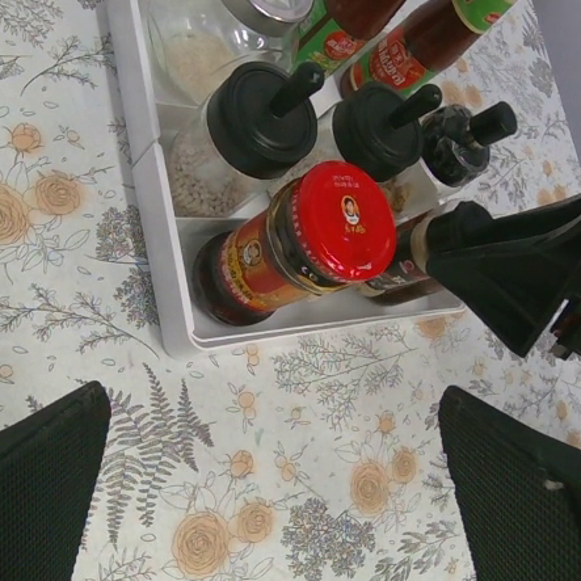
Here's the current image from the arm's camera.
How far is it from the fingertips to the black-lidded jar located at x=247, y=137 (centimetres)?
About 19.7 centimeters.

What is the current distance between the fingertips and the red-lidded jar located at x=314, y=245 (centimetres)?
About 14.3 centimeters.

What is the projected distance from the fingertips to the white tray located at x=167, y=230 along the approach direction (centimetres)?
About 18.4 centimeters.

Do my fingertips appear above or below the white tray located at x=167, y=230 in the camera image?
Below.

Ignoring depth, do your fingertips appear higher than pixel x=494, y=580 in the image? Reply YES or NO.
YES.

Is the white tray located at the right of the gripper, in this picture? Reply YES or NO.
NO.

